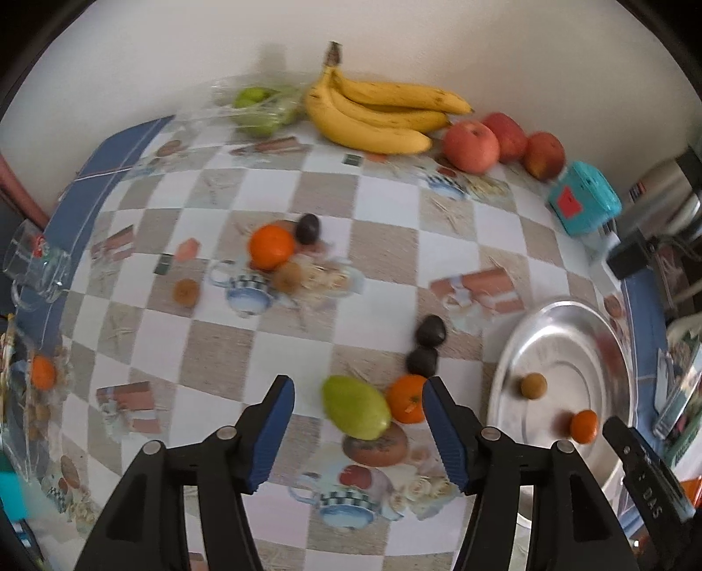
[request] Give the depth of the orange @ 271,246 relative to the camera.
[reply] I'd estimate 21.2 cm.
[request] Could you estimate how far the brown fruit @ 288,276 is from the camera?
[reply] I'd say 21.4 cm.
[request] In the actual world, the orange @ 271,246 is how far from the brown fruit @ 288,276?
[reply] Looks like 2.9 cm.
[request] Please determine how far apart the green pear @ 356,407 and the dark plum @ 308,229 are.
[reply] Straight line: 15.3 cm.
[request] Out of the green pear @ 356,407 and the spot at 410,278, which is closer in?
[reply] It's the green pear @ 356,407.
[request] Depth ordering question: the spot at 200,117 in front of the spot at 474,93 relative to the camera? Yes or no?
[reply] yes
